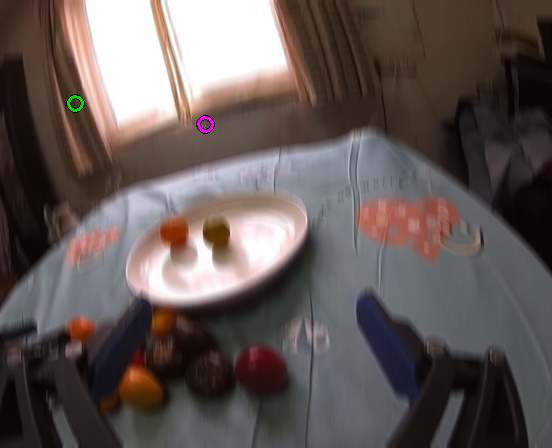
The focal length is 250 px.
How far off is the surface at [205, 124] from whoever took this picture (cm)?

107.5 cm

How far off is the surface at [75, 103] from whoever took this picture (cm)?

87.0 cm

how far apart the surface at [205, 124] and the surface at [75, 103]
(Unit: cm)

72.2 cm

